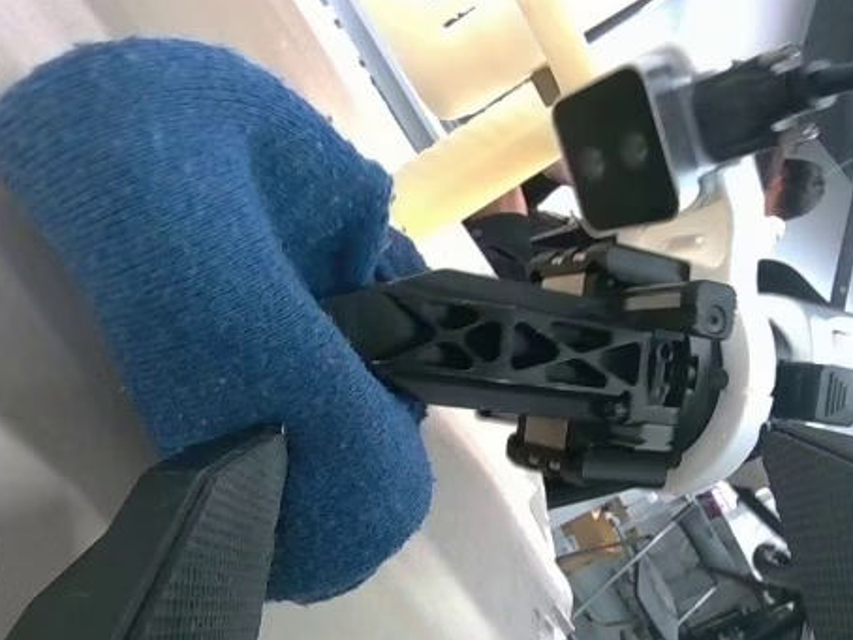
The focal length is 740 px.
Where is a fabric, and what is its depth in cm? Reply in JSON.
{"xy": [201, 203], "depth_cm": 10.0}
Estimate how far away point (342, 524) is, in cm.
11.5
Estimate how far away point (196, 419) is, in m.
0.104
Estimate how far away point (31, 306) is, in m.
0.101
